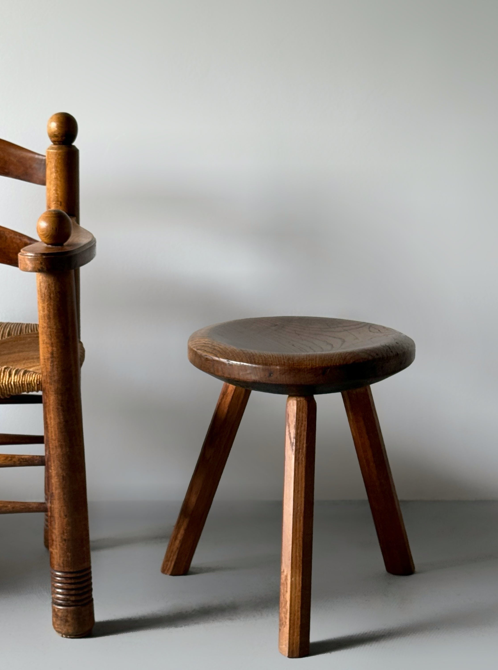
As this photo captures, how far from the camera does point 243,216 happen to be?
154 cm

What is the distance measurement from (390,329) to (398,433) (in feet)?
1.55

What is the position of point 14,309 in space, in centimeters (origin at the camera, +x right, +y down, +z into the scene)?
(-47, -5, 154)

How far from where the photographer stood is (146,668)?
1054mm

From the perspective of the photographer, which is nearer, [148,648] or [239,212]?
[148,648]

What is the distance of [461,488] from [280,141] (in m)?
0.83

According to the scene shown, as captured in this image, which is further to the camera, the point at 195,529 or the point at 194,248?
the point at 194,248

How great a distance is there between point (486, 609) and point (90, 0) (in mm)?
1277

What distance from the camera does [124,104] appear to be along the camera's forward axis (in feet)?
4.86

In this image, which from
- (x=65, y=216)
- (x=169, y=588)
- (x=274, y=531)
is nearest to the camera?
(x=65, y=216)

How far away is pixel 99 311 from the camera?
5.12 feet

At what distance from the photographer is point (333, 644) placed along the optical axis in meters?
1.12

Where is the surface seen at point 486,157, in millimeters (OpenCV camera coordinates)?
(477, -355, 1550)

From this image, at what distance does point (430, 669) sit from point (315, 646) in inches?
6.4

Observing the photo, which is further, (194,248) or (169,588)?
(194,248)

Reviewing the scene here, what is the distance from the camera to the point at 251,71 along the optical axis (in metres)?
1.49

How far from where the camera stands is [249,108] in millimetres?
1501

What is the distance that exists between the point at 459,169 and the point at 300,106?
13.7 inches

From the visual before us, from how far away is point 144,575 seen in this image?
1.32 meters

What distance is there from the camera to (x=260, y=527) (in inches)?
60.0

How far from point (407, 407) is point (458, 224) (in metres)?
0.39

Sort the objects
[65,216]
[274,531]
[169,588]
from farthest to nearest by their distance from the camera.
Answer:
[274,531] → [169,588] → [65,216]

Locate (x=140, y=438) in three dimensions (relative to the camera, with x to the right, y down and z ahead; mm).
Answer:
(-228, 217, 1606)
